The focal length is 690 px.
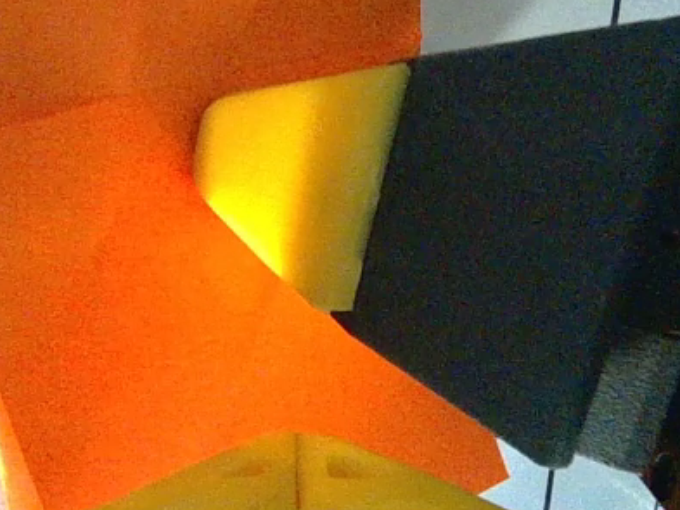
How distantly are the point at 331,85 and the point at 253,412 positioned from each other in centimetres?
7.2

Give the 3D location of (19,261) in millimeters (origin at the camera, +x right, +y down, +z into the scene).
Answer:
(-46, 1, 96)

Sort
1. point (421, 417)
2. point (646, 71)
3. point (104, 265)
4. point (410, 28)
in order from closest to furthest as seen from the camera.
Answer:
point (646, 71)
point (104, 265)
point (410, 28)
point (421, 417)

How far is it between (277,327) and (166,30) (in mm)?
60

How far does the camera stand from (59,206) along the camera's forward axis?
9.8 cm

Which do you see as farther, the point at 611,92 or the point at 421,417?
the point at 421,417

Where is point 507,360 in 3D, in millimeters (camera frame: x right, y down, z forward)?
(20, 12, 84)

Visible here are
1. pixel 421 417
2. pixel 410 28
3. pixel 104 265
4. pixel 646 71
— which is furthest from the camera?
pixel 421 417

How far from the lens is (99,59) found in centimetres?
9.6

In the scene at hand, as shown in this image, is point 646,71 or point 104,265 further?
point 104,265

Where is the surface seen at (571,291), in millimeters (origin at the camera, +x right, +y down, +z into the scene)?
(26, 4, 81)

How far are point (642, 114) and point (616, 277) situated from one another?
0.060ft

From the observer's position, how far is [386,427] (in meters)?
0.17

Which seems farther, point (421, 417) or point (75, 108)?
point (421, 417)

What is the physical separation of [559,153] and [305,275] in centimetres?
3.5

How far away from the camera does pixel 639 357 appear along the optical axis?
9.3 centimetres

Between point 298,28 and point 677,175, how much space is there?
66mm

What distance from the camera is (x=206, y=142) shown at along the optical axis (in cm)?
10.8

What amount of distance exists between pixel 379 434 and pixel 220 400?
51 mm

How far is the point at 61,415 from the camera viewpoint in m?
0.11

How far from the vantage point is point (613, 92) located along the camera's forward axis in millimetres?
79

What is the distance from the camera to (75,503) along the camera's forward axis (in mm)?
112

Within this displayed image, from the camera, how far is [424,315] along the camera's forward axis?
0.09 metres
